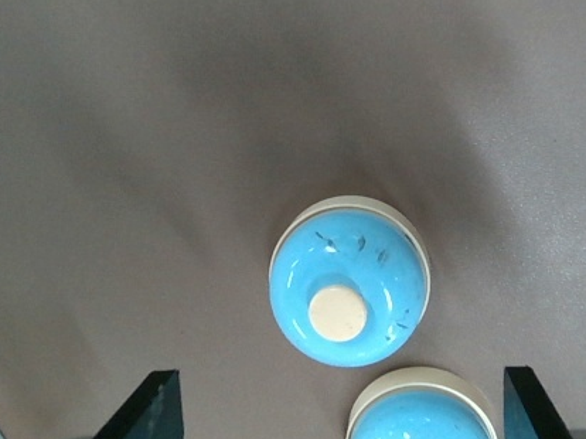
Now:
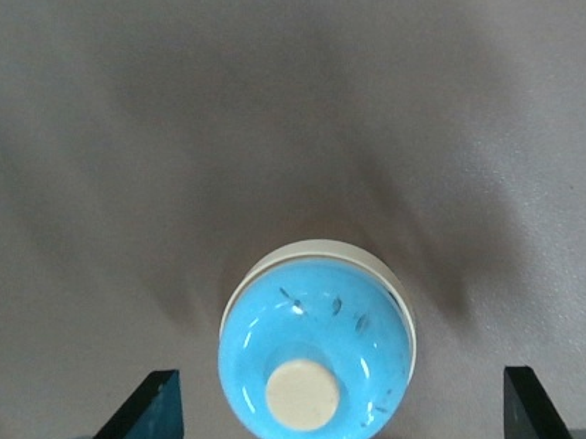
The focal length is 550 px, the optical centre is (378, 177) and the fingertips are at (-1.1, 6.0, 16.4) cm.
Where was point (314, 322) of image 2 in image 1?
[344, 257]
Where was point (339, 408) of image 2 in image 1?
[367, 322]
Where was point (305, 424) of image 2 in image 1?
[340, 335]
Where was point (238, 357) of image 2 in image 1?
[286, 288]
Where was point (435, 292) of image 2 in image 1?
[444, 235]
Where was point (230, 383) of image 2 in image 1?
[280, 309]
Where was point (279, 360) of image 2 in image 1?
[318, 287]
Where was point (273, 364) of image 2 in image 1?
[314, 290]
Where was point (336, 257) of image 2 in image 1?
[360, 207]
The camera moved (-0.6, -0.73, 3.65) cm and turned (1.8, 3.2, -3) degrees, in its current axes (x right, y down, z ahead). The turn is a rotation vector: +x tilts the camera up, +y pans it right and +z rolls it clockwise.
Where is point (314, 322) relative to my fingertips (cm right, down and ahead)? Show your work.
In image 1: (344, 257)
Lens distortion: small
Corrected for the turn = (344, 257) rotated by (-1.8, -3.2, 3) degrees = (308, 272)
Disparity in y = 272 − 322 = -50 px
Pixels from centre = 272 − 177 = 95 px
Depth = (focal length × move down − pixels from centre × move ahead) ÷ disparity = (550 × (-0.73) − 95 × 3.65) ÷ (-50) = (-401.5 − 346.75) ÷ (-50) = -748.25 ÷ (-50) = 15.0 cm
Right of the camera = (x − centre x) × depth ÷ focal length = (314 − 378) × 15.0 ÷ 550 = -1.7 cm
Down from the camera = (y − centre y) × depth ÷ focal length = (322 − 177) × 15.0 ÷ 550 = 4.0 cm
Offset = (right, down, depth) − fingertips = (-1.7, 4.0, 15.0) − (-1.1, 6.0, 16.4) = (-0.6, -2.0, -1.4) cm
Would closing now pinch that exact spot? no
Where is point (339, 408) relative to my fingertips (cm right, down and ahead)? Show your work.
In image 1: (367, 322)
Lens distortion: small
Corrected for the turn = (367, 322) rotated by (-1.8, -3.2, 3) degrees = (328, 340)
Disparity in y = 340 − 408 = -68 px
Pixels from centre = 340 − 177 = 163 px
Depth = (focal length × move down − pixels from centre × move ahead) ÷ disparity = (550 × (-0.73) − 163 × 3.65) ÷ (-68) = (-401.5 − 594.95) ÷ (-68) = -996.45 ÷ (-68) = 14.7 cm
Right of the camera = (x − centre x) × depth ÷ focal length = (339 − 378) × 14.7 ÷ 550 = -1.0 cm
Down from the camera = (y − centre y) × depth ÷ focal length = (408 − 177) × 14.7 ÷ 550 = 6.2 cm
Offset = (right, down, depth) − fingertips = (-1.0, 6.2, 14.7) − (-1.1, 6.0, 16.4) = (0.1, 0.2, -1.7) cm
Would closing now pinch that exact spot? yes
